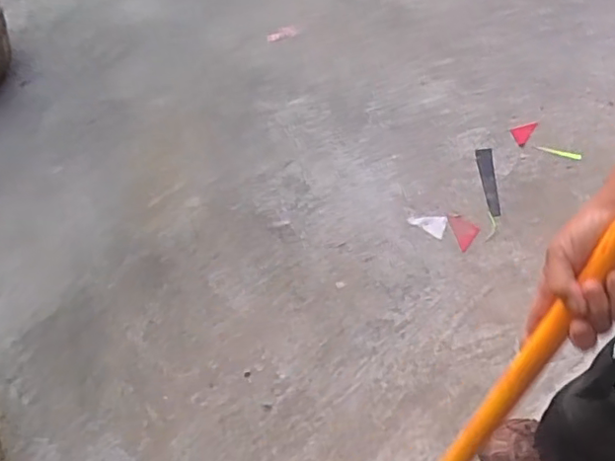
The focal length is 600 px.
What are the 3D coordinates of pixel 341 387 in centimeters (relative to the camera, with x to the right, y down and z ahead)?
(7.1, 31.5, 122.5)

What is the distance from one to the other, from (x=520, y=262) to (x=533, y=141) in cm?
37.4

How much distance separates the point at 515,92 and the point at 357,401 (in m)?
0.952

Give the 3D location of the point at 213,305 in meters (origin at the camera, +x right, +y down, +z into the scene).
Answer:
(-0.206, 0.168, 1.411)

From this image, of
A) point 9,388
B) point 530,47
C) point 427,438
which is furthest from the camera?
point 530,47

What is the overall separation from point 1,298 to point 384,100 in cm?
108.7

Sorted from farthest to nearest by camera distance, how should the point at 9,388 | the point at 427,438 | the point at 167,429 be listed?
the point at 9,388, the point at 167,429, the point at 427,438

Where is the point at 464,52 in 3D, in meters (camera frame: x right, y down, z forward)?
(0.471, -0.535, 1.740)

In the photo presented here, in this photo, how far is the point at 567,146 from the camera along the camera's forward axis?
1448 mm

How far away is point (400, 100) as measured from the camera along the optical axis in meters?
1.693

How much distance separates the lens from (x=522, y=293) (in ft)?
4.102

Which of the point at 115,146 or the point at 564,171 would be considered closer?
the point at 564,171

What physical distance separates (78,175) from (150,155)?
0.616ft

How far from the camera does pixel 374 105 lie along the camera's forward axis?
1693 mm

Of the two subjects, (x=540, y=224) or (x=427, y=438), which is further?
(x=540, y=224)

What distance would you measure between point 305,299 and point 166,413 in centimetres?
35.8

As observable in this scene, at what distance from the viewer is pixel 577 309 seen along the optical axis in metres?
0.434

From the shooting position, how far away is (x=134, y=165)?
5.641ft

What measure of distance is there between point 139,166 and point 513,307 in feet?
3.490

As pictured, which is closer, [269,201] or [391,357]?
[391,357]

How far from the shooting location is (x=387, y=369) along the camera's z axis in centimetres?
122.4

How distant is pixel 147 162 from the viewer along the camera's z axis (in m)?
1.718

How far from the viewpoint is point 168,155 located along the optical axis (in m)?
1.726
